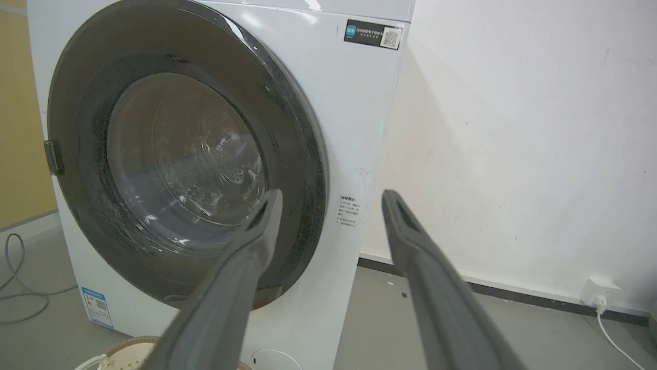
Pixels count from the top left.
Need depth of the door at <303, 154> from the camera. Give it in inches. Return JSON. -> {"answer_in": 12.6}
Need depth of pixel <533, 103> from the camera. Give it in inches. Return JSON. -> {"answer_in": 28.4}
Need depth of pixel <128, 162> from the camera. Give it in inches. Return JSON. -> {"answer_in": 17.9}
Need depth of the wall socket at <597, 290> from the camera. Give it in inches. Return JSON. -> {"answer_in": 33.4}
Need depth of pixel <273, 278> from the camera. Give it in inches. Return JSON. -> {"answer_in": 15.3}
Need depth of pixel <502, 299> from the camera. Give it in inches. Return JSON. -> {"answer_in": 36.7}
